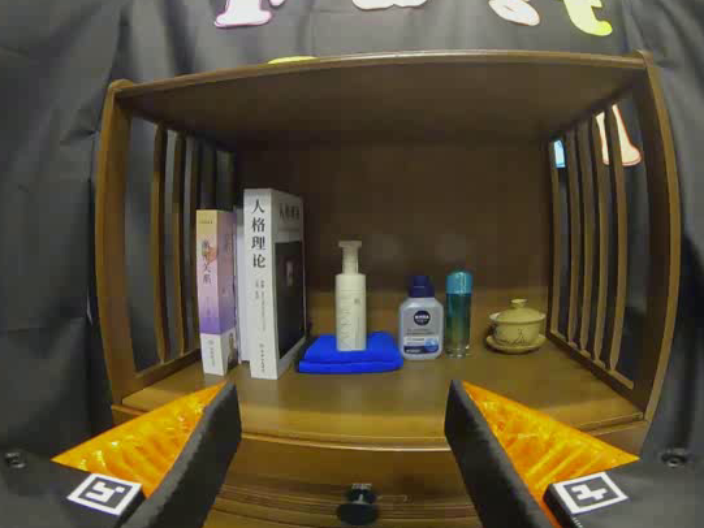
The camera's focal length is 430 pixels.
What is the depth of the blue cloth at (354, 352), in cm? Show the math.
Physical size ~ 12.1 cm
Opposite edges: (304, 356), (397, 350)
Apparent size = sqrt((397 - 304)**2 + (356 - 350)**2) = 93 px
Distance = focal length * physical size / apparent size = 430 * 12.1 / 93 = 55.9 cm
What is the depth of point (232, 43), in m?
1.130
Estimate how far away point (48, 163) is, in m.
0.820
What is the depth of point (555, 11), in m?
1.209
